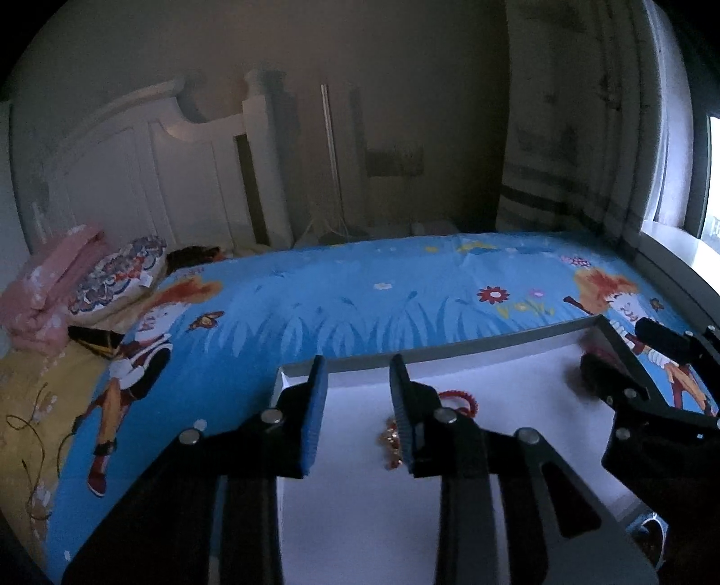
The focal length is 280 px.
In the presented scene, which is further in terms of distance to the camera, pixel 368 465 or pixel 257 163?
pixel 257 163

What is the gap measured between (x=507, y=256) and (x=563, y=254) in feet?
0.381

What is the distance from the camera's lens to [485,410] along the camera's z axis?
17.3cm

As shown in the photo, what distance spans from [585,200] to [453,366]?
0.573m

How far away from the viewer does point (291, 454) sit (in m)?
0.068

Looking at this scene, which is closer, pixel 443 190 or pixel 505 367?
pixel 505 367

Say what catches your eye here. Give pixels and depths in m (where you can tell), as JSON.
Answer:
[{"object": "white tray", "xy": [351, 504], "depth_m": 0.131}, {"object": "white headboard", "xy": [149, 179], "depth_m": 0.698}, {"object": "bed", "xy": [382, 297], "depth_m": 0.307}, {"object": "patterned pillow", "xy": [116, 274]}]

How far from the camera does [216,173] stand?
0.728 metres

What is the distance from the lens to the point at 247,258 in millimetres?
409

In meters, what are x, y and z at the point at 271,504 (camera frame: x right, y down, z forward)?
(-0.020, 0.047, 0.048)

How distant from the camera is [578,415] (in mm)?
148

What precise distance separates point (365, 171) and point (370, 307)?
632mm

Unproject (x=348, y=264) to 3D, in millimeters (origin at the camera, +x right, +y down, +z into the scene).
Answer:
(-15, -42, 369)

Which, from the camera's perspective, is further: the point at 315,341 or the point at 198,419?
the point at 315,341

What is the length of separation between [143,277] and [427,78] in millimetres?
948

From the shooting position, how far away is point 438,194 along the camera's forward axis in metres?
0.833

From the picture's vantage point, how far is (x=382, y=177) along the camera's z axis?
0.803 m

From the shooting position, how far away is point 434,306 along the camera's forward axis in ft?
0.930
